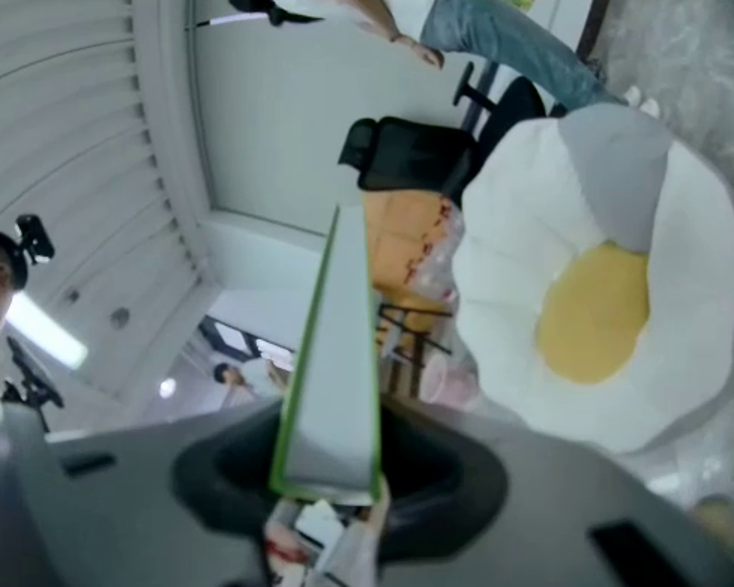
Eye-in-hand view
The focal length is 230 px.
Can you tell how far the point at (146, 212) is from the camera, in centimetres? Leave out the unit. 138.3
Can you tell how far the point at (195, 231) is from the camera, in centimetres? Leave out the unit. 190.2
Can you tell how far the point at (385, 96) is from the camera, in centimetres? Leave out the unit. 107.9
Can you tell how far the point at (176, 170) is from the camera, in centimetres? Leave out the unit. 136.0
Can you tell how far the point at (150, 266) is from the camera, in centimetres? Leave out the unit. 161.2
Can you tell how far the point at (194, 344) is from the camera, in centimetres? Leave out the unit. 536.2
